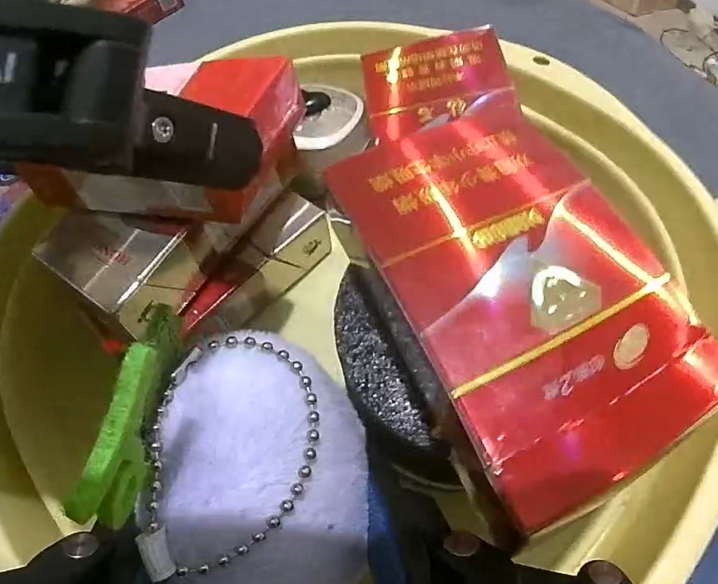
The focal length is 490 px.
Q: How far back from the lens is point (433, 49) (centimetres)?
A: Approximately 16.9 cm.
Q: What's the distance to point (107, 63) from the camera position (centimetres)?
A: Approximately 6.3 cm.
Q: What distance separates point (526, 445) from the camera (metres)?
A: Approximately 0.077 m.
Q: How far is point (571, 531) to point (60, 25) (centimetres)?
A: Approximately 14.9 cm.
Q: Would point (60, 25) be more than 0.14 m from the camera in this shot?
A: No.
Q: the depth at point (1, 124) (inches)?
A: Approximately 2.1 in.
